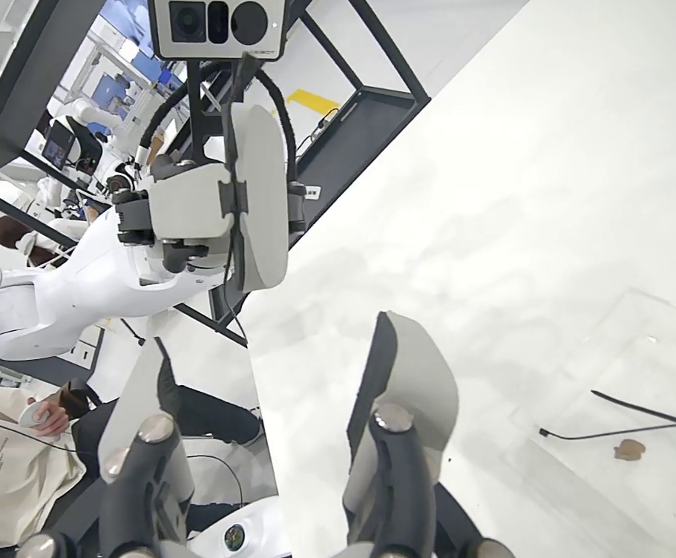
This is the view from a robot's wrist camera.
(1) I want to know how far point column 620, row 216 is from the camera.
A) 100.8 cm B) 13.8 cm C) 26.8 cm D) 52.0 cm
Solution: C
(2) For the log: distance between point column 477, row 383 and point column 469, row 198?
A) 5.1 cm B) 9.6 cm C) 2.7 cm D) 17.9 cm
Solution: D
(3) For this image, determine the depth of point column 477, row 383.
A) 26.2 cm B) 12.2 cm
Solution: A
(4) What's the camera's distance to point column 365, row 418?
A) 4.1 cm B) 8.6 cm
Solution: B
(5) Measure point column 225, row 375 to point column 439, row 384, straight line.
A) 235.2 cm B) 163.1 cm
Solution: B
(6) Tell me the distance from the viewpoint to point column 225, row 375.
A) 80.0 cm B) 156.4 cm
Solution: B
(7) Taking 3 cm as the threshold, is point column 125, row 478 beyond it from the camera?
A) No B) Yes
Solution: B
